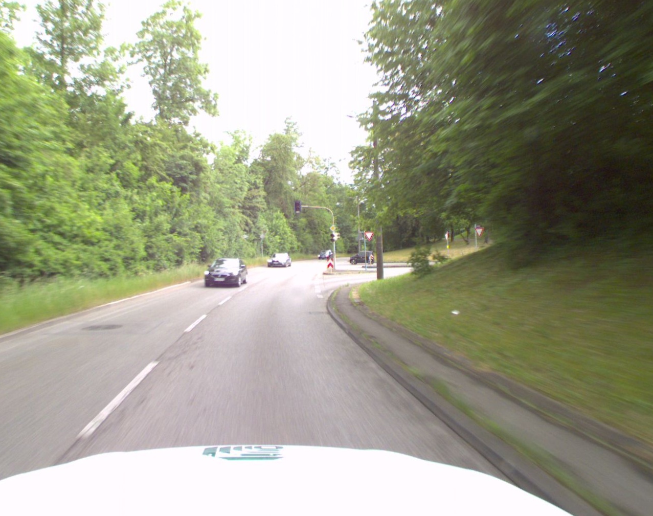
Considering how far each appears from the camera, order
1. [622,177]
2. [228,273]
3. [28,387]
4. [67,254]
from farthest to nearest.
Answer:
1. [228,273]
2. [67,254]
3. [622,177]
4. [28,387]

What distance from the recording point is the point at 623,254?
9101 millimetres

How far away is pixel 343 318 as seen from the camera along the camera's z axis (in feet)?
39.0

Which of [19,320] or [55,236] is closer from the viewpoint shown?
[19,320]

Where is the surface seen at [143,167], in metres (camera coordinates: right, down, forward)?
(-10.28, -4.99, 26.27)

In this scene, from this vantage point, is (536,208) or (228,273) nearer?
(536,208)

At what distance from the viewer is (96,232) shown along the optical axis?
57.7 feet

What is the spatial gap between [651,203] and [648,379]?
5947mm

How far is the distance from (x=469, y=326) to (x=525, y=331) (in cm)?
122

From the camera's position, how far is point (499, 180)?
464 inches

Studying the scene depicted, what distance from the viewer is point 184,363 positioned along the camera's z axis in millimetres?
7123

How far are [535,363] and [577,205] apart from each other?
7.18 m

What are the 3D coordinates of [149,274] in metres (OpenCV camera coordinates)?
(-8.32, 0.78, 21.96)

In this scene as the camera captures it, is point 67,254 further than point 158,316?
Yes

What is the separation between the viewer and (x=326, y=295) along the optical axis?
20185 millimetres

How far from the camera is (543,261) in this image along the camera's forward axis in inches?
433

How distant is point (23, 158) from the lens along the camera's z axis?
11.3 meters

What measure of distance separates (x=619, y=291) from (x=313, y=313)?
7537mm

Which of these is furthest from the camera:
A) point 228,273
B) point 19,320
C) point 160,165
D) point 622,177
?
point 160,165

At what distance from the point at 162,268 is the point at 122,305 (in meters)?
10.9

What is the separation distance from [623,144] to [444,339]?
18.4ft

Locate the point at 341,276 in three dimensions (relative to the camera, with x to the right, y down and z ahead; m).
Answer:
(0.72, 1.29, 35.68)

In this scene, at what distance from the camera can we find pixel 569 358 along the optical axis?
6.06 metres
